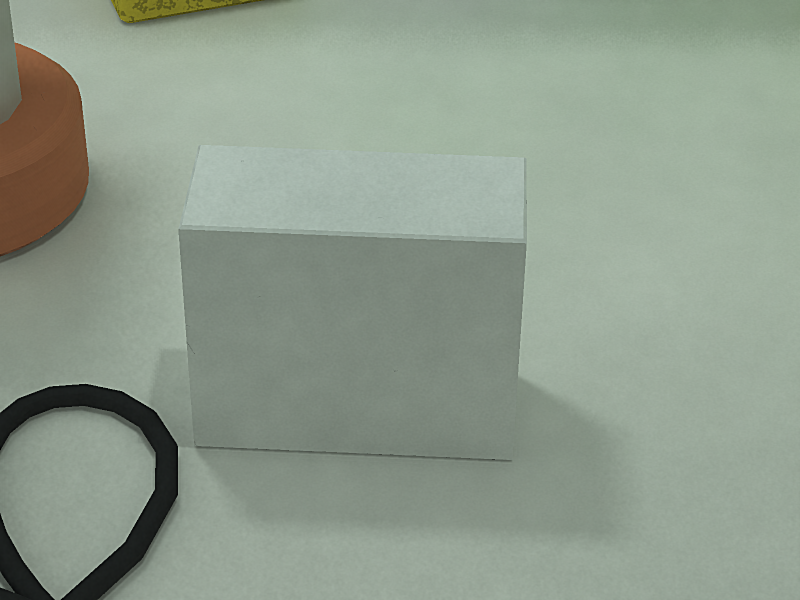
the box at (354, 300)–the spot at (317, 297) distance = 0.009 m.
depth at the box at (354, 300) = 0.488 m.
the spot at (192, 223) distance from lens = 0.478 m.
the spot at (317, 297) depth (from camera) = 0.488 m.
